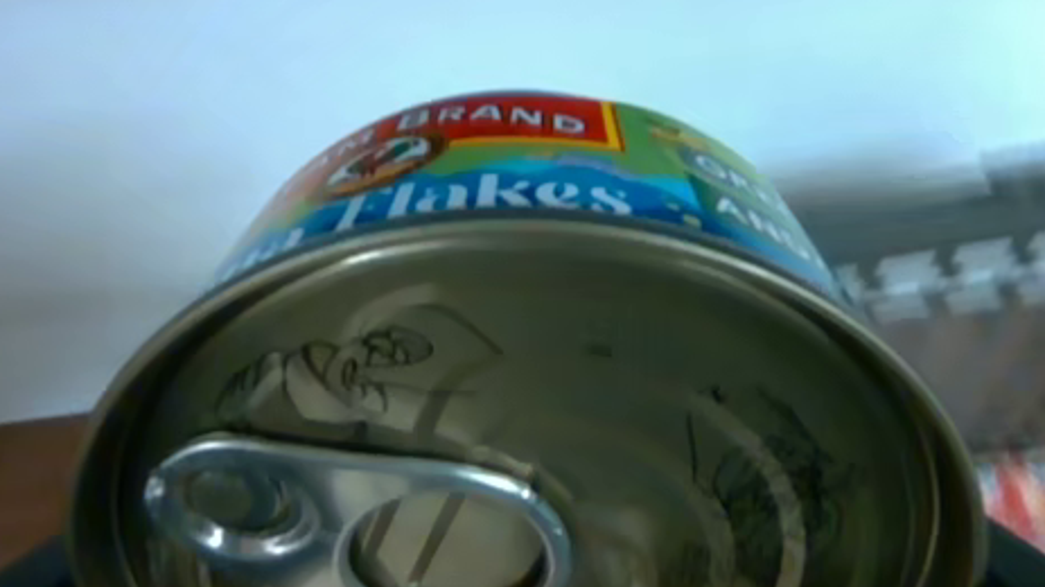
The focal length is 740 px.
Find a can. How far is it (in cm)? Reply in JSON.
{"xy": [522, 398], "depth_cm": 6.4}
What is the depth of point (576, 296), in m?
0.061
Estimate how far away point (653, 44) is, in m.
0.373
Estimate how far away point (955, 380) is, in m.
0.393
